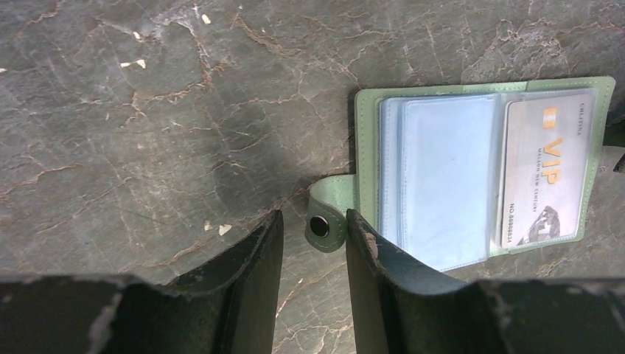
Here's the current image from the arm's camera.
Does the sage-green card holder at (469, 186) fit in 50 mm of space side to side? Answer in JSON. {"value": false}
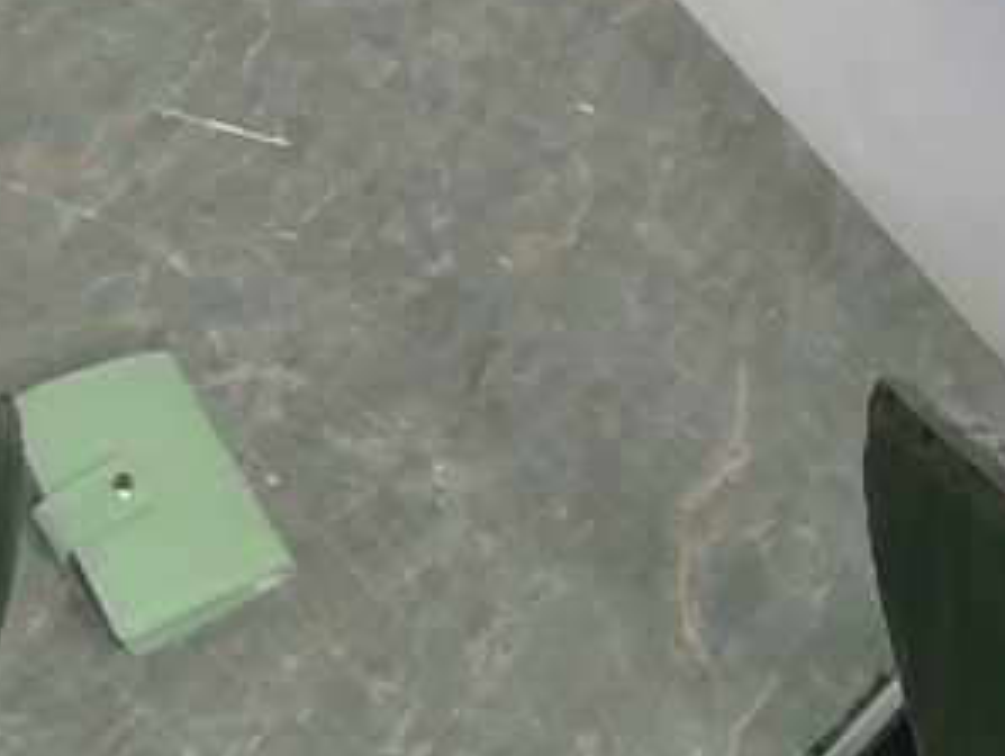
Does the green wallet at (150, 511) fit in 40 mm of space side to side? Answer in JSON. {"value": false}
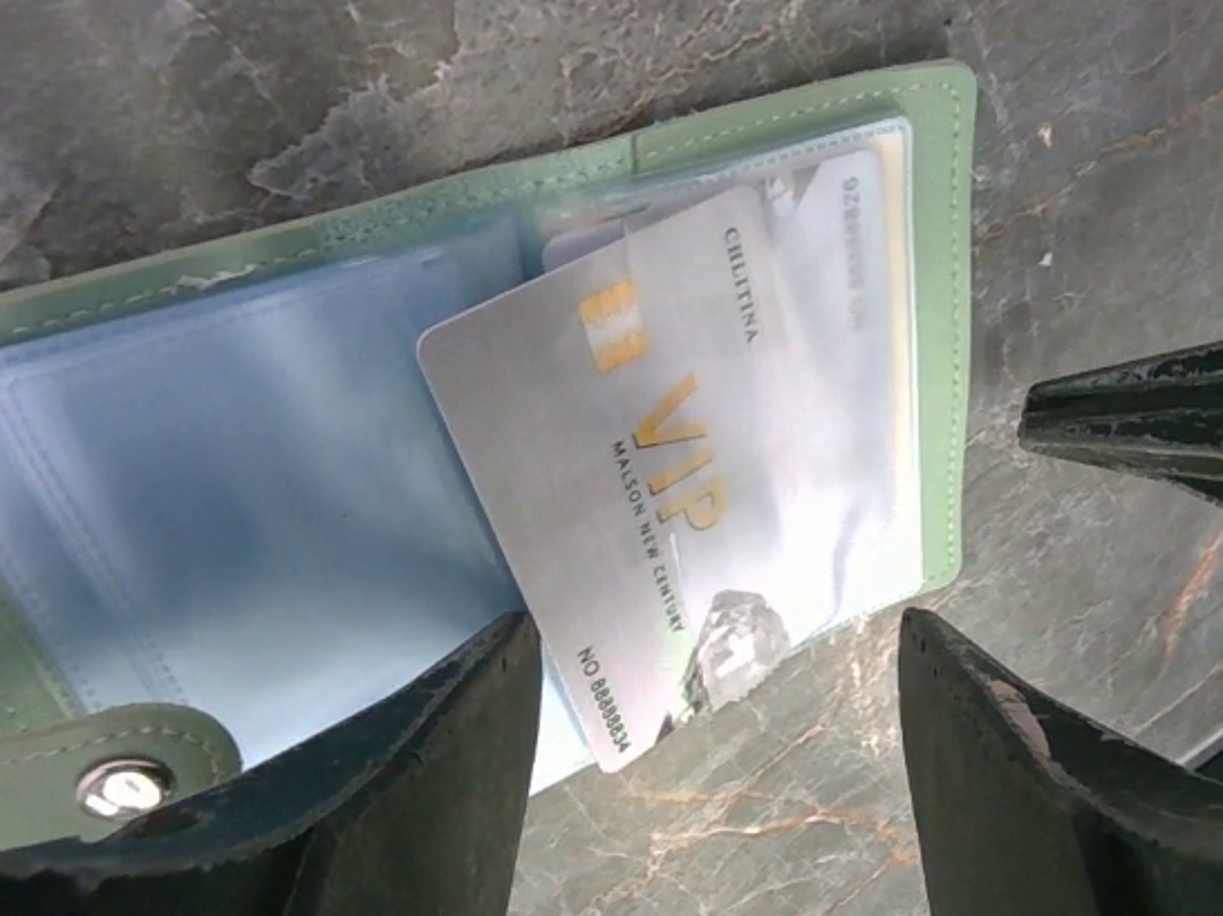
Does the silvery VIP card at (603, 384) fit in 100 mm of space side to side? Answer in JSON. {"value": true}
